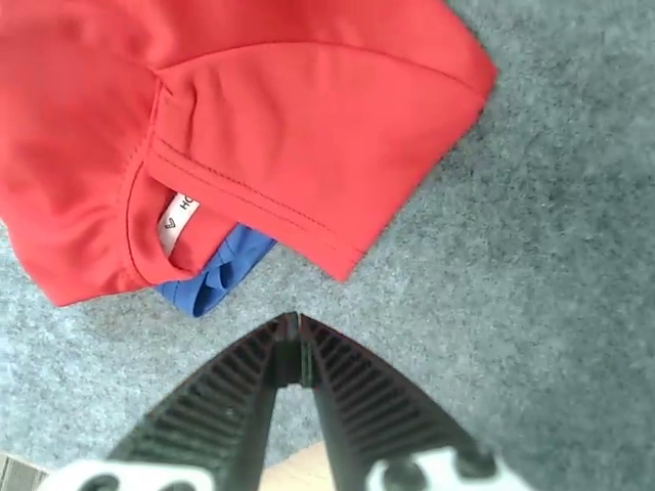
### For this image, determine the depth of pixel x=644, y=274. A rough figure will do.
21 cm

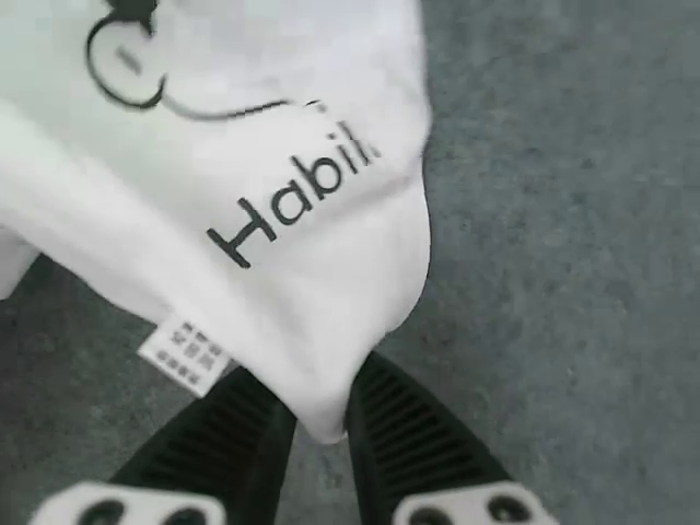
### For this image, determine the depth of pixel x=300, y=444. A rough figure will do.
24 cm

